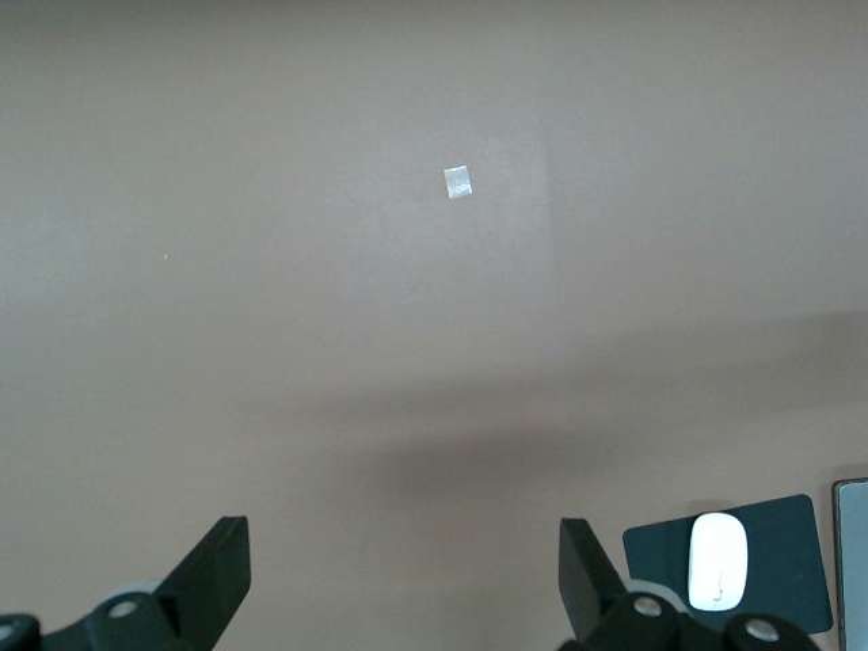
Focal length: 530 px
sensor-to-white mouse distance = 55.4cm
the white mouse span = 10.7cm
